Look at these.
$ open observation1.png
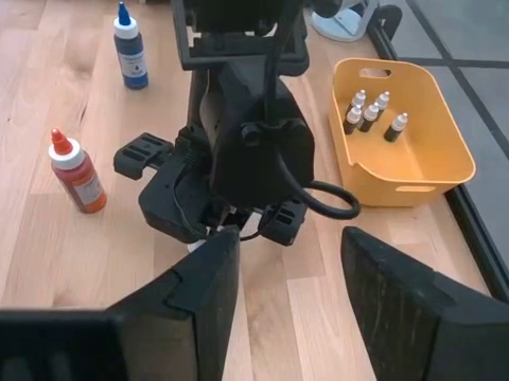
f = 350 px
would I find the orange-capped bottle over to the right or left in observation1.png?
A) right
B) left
B) left
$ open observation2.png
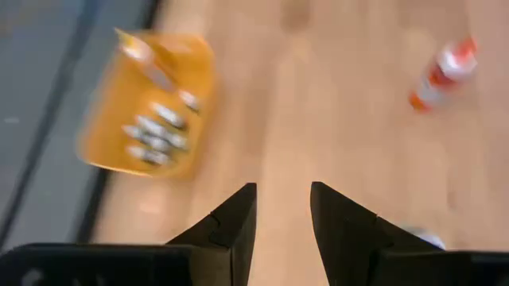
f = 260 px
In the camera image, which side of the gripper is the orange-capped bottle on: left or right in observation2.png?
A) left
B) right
B) right
